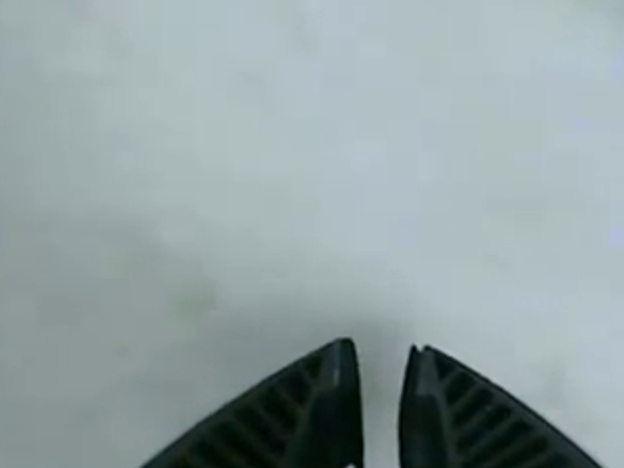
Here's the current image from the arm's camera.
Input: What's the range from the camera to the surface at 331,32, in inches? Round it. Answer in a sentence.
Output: From the lens, the surface at 331,32 is about 5in away.
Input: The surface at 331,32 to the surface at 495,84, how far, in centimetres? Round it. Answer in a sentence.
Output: The segment joining the surface at 331,32 and the surface at 495,84 has a length of 2cm.
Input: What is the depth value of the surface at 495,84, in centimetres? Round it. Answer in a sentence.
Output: Measured from the camera, the surface at 495,84 is 12cm away.
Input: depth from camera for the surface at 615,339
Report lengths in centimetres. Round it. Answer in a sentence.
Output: The surface at 615,339 sits 13cm from the camera.
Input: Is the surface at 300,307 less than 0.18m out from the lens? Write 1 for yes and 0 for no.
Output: 1
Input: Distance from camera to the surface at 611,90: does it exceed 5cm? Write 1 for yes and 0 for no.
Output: 1
